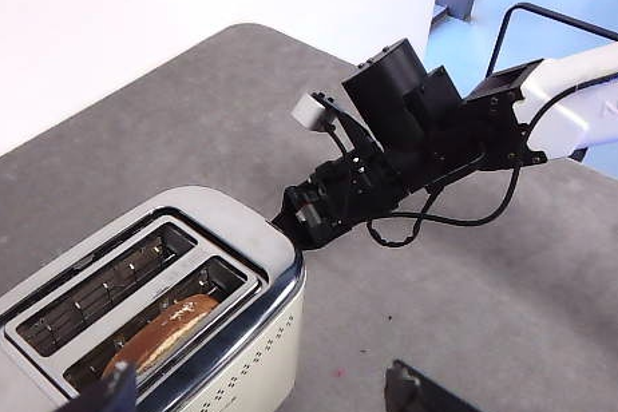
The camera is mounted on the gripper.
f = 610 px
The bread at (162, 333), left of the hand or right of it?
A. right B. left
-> B.
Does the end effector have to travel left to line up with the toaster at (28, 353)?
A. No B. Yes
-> B.
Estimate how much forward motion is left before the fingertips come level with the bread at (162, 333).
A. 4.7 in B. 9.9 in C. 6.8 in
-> B.
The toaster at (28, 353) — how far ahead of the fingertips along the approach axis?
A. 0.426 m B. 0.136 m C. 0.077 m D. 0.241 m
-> D.
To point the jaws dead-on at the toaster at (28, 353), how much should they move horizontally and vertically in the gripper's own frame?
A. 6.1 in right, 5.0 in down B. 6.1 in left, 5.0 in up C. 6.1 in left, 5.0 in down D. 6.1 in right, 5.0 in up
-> C.
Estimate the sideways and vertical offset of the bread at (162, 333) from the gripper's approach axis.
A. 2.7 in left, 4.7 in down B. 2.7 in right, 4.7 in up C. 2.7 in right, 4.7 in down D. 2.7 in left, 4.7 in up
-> A.
